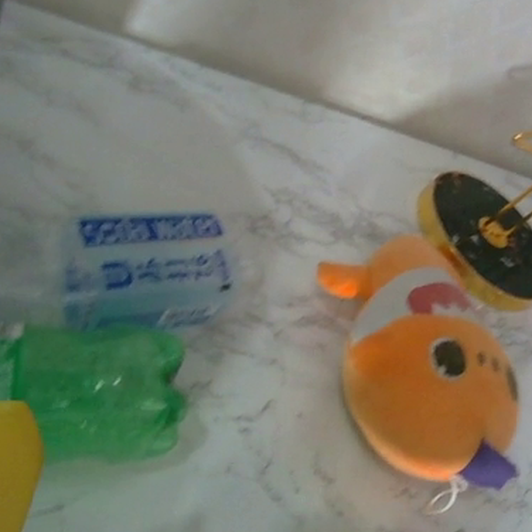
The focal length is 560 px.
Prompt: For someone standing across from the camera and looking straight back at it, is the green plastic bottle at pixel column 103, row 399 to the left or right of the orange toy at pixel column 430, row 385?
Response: Right.

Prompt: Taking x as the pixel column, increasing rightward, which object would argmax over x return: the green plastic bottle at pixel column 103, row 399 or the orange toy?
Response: The orange toy.

